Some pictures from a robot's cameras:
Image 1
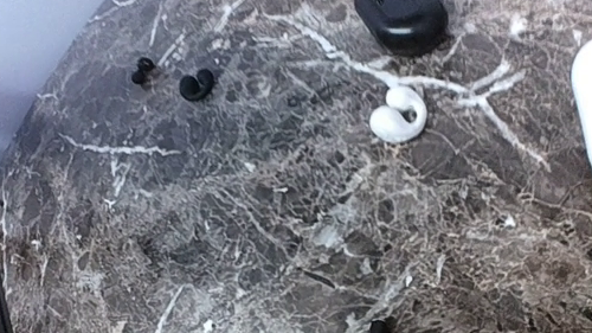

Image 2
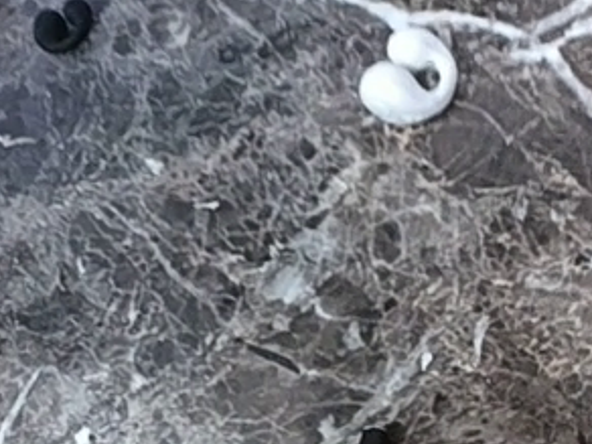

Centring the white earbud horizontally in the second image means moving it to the left.
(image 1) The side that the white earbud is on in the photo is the right.
